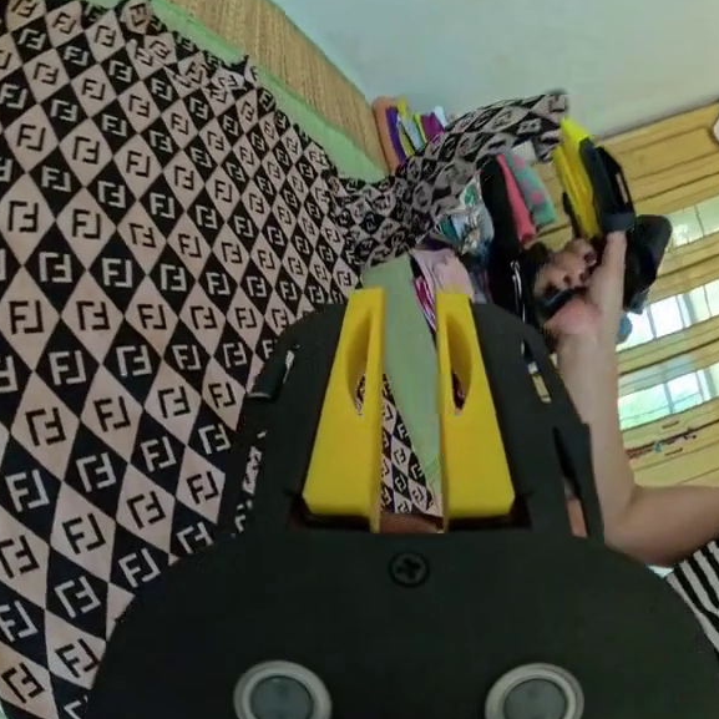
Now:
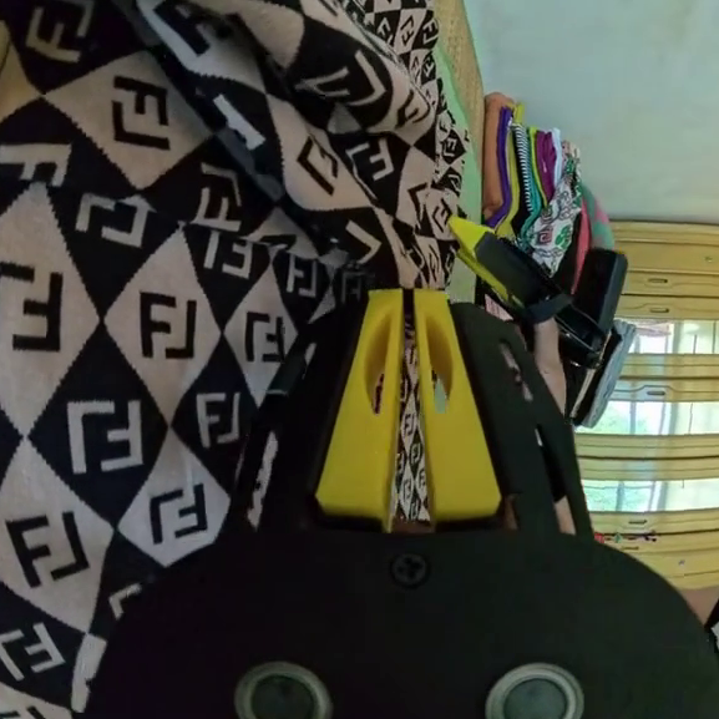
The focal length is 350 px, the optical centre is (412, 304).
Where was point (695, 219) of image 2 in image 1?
[618, 129]
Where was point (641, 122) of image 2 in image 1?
[514, 68]
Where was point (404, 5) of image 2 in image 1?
[236, 97]
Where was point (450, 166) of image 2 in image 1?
[329, 184]
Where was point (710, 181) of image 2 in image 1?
[610, 90]
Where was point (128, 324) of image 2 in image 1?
[134, 319]
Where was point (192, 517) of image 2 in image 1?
[181, 407]
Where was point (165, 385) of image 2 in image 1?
[156, 343]
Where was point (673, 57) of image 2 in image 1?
[509, 3]
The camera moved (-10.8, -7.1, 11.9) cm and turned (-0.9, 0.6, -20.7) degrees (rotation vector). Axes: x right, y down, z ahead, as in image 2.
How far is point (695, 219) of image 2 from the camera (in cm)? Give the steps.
Same point in image 1: (618, 129)
Lens distortion: too large to triangulate
Depth ≈ 136.7 cm
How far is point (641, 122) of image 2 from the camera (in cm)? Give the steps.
Same point in image 1: (514, 68)
Lens distortion: too large to triangulate
Depth ≈ 82.1 cm
